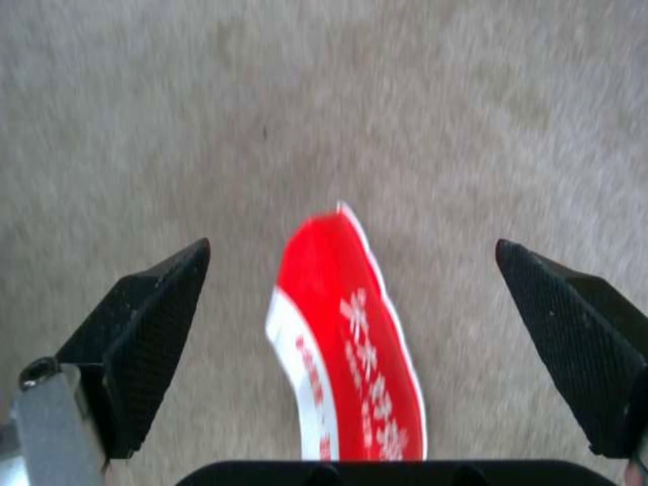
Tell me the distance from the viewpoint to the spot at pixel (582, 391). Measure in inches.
about 3.3 inches
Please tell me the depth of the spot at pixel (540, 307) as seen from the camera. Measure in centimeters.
about 9.8 centimeters
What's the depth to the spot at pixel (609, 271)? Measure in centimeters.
about 26.1 centimeters
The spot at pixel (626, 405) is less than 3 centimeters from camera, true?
no
